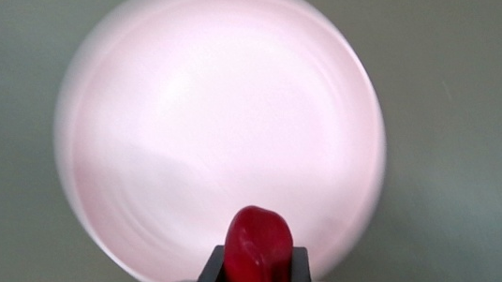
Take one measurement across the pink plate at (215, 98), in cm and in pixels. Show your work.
True span ≈ 21.6 cm
Opposite edges: (55, 142), (380, 117)
Span in pixels = √((380 − 55)² + (142 − 117)²) = 326 px
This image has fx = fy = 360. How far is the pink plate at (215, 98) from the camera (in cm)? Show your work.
Depth = focal length × true span ÷ span in pixels = 360 × 21.6 ÷ 326 = 23.9 cm
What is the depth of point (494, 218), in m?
0.252
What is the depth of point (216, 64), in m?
0.239
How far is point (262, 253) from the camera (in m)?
0.133
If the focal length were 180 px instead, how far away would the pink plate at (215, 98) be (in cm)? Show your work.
Depth = focal length × true span ÷ span in pixels = 180 × 21.6 ÷ 326 = 11.9 cm
